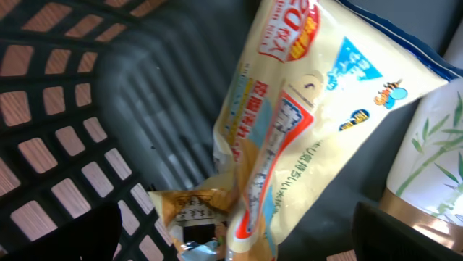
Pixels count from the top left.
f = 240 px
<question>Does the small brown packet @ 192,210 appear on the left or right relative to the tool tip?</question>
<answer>left</answer>
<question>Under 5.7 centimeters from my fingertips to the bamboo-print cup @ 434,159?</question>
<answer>no</answer>
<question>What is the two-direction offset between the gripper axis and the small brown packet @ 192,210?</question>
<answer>left by 0.02 meters; down by 0.03 meters</answer>
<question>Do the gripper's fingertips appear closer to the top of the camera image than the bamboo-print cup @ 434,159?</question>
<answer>no</answer>
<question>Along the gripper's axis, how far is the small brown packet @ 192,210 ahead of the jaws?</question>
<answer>0.03 meters</answer>
